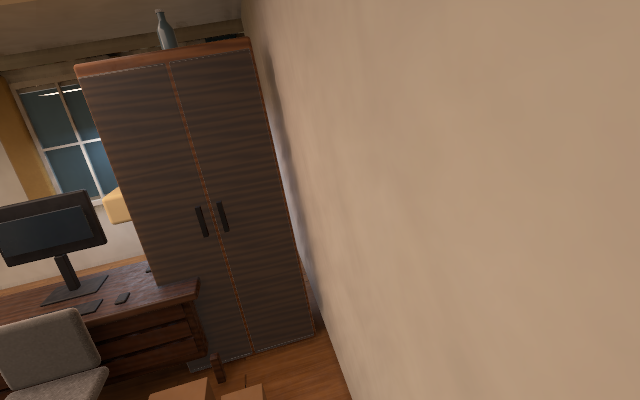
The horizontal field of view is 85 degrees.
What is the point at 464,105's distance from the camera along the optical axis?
360mm

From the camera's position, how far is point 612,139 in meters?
0.221

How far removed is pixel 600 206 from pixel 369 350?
1085 millimetres

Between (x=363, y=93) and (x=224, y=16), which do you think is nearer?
(x=363, y=93)

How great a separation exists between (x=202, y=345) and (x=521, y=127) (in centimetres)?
249.1

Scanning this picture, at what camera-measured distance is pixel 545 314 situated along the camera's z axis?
0.317m

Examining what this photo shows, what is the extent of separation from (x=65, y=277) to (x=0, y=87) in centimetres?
299.1

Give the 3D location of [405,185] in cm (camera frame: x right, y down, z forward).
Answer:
(13.6, -2.3, 55.8)

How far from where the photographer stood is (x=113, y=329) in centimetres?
215.6

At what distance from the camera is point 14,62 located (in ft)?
12.735

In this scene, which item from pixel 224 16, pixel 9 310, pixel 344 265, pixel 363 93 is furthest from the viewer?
pixel 224 16

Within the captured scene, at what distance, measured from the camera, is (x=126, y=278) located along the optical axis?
2.507m

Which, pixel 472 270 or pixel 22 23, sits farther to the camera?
pixel 22 23

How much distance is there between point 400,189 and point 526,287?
0.276m

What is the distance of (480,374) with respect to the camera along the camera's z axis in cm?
46.4

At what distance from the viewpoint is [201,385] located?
2111 millimetres

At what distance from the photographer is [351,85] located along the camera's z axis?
0.705 metres

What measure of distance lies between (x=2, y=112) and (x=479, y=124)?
5330mm

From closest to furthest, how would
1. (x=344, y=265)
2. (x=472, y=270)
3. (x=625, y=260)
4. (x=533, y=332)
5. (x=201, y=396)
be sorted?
(x=625, y=260)
(x=533, y=332)
(x=472, y=270)
(x=344, y=265)
(x=201, y=396)

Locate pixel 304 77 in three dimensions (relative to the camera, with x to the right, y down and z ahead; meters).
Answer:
(-0.052, -0.411, 1.174)

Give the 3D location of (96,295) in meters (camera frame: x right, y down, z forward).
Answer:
(-1.498, 0.640, 2.344)

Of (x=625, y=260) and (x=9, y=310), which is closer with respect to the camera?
(x=625, y=260)

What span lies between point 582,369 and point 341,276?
114.0cm
